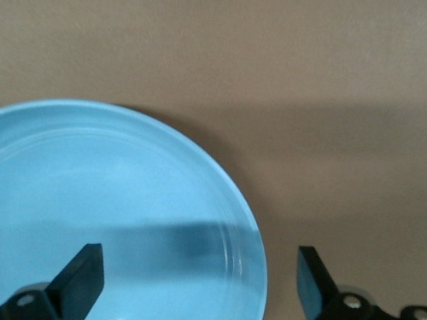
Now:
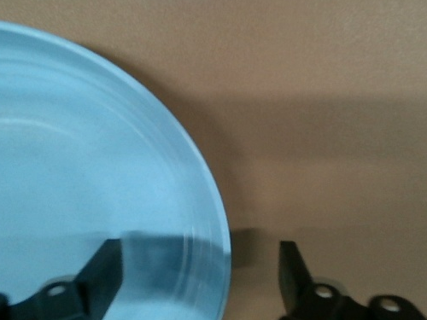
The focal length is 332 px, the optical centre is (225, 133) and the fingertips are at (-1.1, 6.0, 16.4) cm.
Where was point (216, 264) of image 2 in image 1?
[255, 248]
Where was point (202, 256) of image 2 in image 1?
[238, 239]
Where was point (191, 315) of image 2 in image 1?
[238, 289]
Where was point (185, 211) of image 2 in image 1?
[215, 205]
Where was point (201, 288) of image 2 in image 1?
[245, 267]
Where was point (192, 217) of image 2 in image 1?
[222, 209]
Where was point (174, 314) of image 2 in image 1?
[227, 289]
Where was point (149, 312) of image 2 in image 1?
[203, 289]
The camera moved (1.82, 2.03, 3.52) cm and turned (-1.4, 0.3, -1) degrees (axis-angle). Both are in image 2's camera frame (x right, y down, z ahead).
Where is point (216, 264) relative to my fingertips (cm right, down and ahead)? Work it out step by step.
In image 1: (255, 248)
Lens distortion: small
With the camera's turn undone = (255, 248) rotated by (1.4, -0.3, 1) degrees = (251, 239)
Shift in x = 251 − 216 = 35 px
Pixels from centre = 251 − 225 = 26 px
Depth = (focal length × move right − pixels from centre × move ahead) / shift = (332 × 1.82 − 26 × 3.52) / 35 = (604.24 − 91.52) / 35 = 512.72 / 35 = 14.6 cm
Right of the camera = (x − centre x) × depth / focal length = (216 − 225) × 14.6 / 332 = -0.4 cm
Down from the camera = (y − centre y) × depth / focal length = (264 − 133) × 14.6 / 332 = 5.8 cm
From the fingertips = (right, down, depth) − fingertips = (-0.4, 5.8, 14.6) − (-1.1, 6.0, 16.4) = (0.7, -0.2, -1.8) cm
Is that point where the fingertips would close? yes
